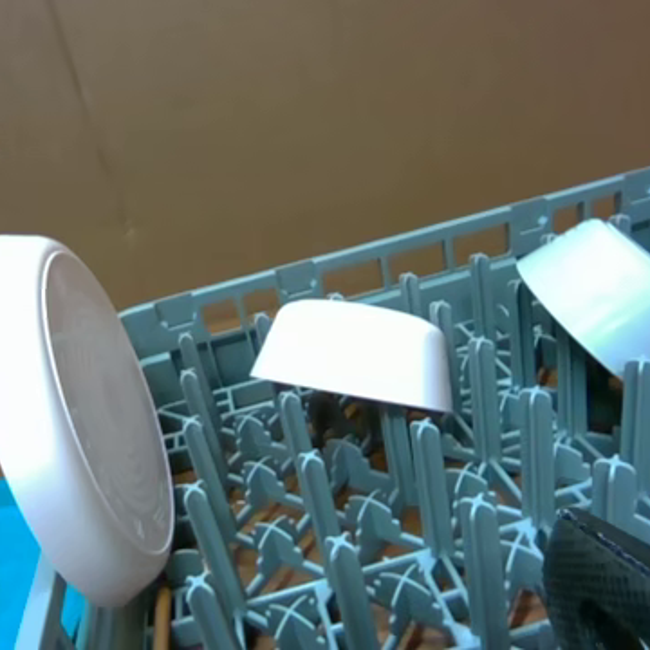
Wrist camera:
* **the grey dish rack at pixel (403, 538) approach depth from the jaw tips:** 15.6 centimeters
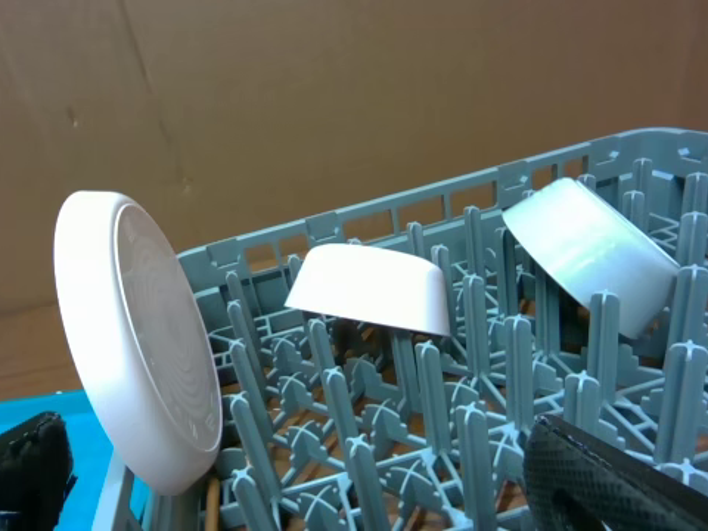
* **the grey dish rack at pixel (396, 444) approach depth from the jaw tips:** 16.1 centimeters
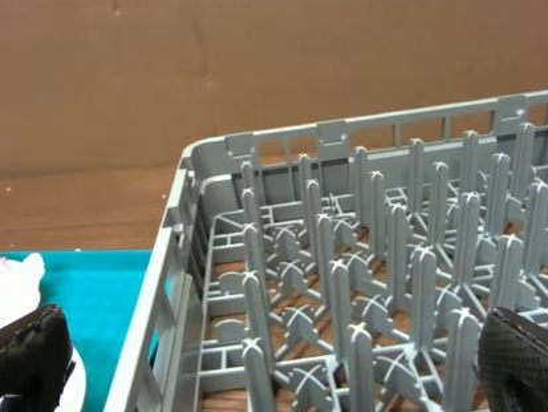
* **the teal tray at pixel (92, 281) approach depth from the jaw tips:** 25.9 centimeters
